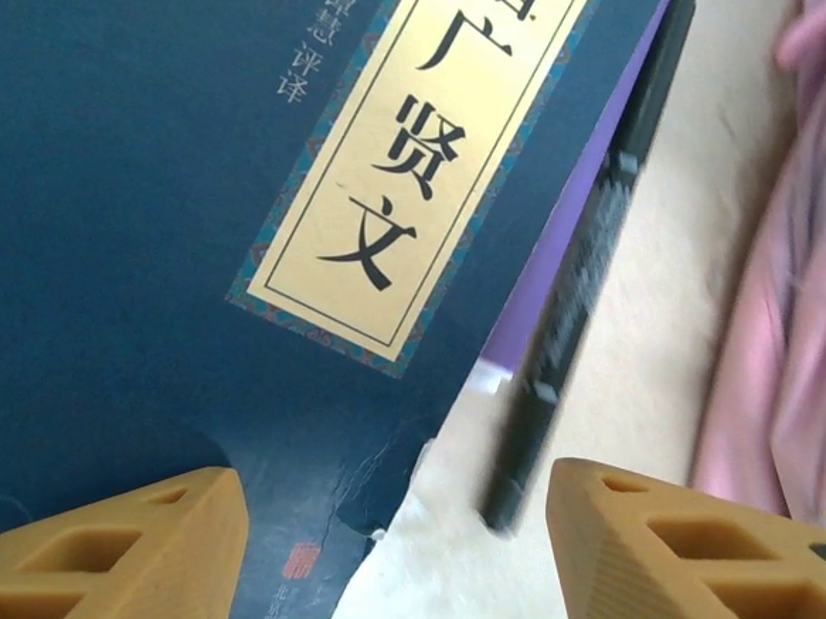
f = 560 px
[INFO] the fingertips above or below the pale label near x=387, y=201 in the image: below
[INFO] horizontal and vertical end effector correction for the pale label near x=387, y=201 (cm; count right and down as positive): 0, -5
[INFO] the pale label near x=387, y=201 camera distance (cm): 9
